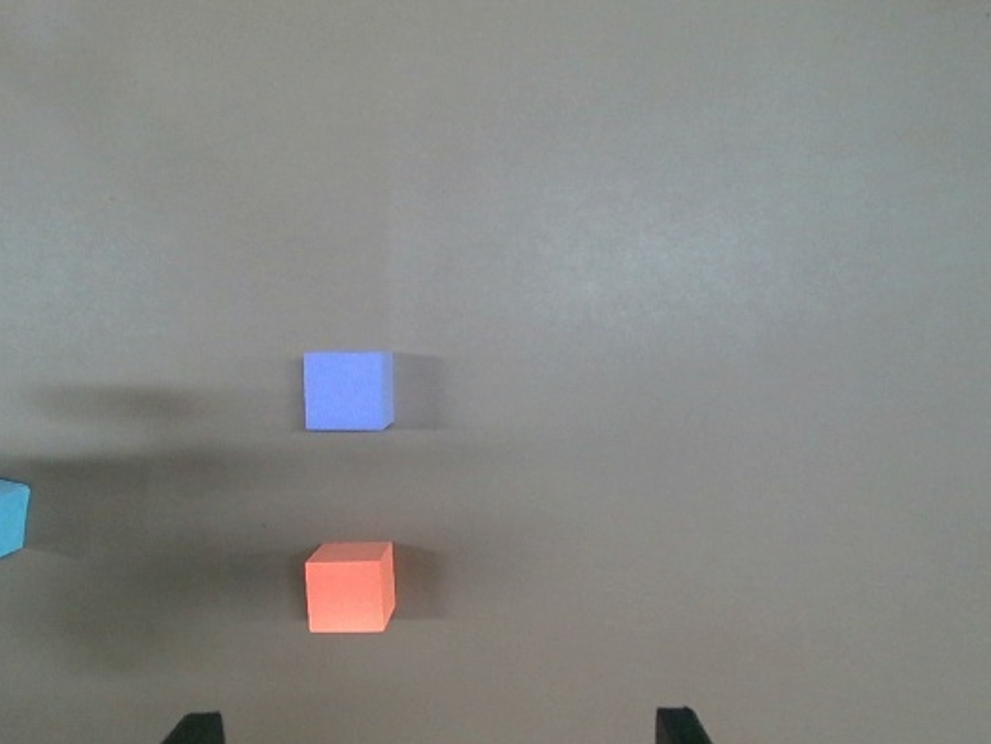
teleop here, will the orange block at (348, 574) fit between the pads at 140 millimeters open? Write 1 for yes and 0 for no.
1

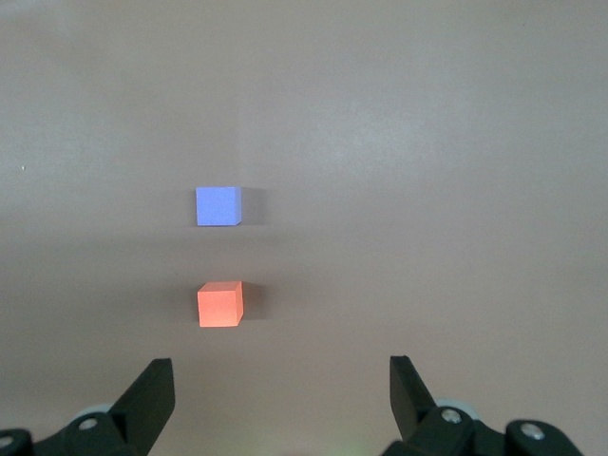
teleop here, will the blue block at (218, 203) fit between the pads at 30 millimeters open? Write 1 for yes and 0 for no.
0

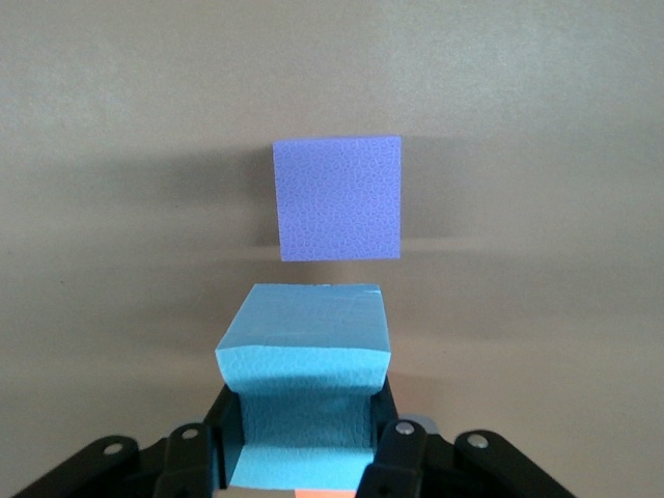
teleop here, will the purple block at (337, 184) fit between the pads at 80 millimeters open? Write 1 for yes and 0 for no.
1

